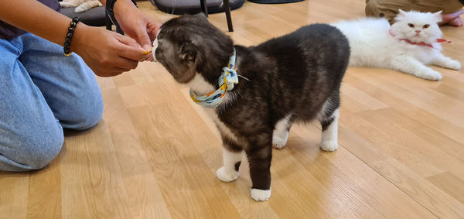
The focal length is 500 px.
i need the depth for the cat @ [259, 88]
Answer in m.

Around 0.844 meters.

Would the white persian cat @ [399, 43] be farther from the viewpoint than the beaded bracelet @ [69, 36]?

Yes

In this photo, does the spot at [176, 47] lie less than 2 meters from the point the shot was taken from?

Yes

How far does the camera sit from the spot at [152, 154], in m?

About 1.052 meters from the camera.

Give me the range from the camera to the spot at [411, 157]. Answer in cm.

Around 101.3 centimeters.

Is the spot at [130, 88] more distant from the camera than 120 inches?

No

